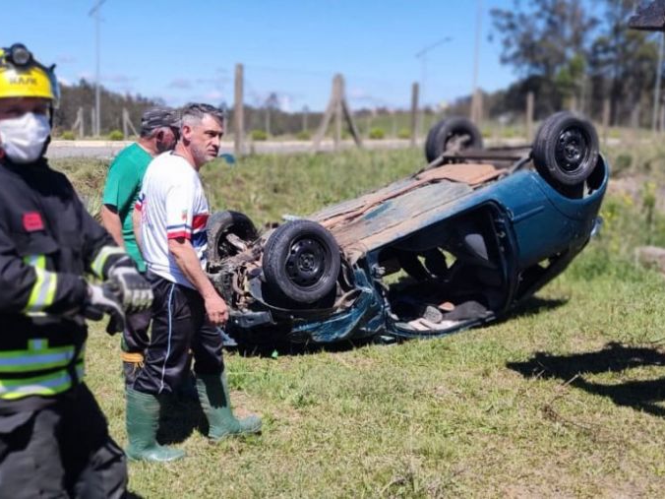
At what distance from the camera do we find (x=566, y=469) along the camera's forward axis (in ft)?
13.7

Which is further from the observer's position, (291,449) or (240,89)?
(240,89)

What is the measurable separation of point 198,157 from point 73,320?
1611 mm

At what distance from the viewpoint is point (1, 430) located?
8.18 feet

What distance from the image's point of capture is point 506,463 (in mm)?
4263

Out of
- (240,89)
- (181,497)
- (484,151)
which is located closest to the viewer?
(181,497)

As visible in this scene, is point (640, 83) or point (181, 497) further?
point (640, 83)

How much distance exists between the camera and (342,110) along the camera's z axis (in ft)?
51.9

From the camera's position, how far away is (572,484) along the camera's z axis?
4027mm

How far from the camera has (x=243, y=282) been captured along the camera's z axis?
5.81m

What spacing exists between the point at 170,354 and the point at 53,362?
1.46 meters

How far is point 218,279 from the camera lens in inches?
224

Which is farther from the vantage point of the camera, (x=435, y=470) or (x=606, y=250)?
(x=606, y=250)

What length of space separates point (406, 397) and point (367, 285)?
44.4 inches

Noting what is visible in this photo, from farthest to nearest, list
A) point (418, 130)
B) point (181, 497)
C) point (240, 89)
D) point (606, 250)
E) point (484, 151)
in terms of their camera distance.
1. point (418, 130)
2. point (240, 89)
3. point (606, 250)
4. point (484, 151)
5. point (181, 497)

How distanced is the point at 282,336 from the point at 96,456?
316 centimetres

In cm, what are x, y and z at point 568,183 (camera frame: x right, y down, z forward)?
(198, -55, 665)

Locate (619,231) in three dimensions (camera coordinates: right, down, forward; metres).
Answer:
(4.89, -0.30, 13.48)

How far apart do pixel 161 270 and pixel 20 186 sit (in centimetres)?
153

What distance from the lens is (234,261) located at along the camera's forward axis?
233 inches

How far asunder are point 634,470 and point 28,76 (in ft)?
11.4

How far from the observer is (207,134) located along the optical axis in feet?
13.1

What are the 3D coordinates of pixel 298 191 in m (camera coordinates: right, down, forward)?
(-0.50, -0.85, 11.81)
